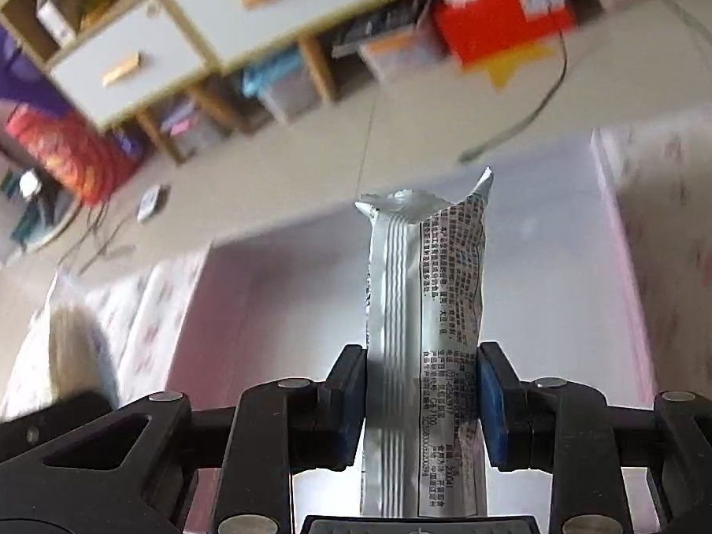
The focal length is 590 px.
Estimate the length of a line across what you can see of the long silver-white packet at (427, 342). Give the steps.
Actual size ~ 2.4 cm
Edges: (367, 342), (477, 343)
Apparent size = sqrt((477 - 367)**2 + (343 - 342)**2) = 110 px
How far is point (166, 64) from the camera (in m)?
1.082
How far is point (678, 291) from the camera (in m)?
0.263
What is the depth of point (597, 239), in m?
0.302
